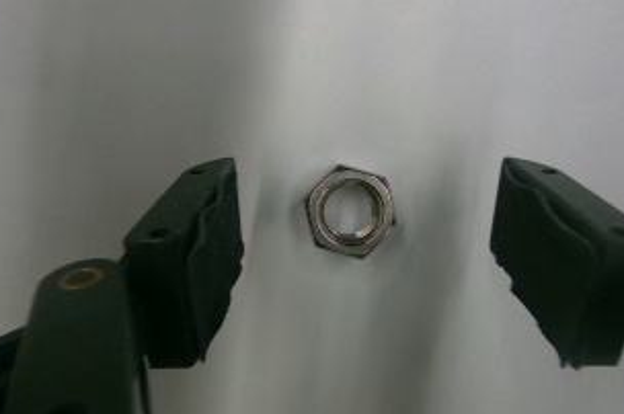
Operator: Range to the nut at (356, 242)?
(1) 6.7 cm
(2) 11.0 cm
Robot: (2) 11.0 cm
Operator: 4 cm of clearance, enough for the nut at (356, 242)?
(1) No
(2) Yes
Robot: (2) Yes
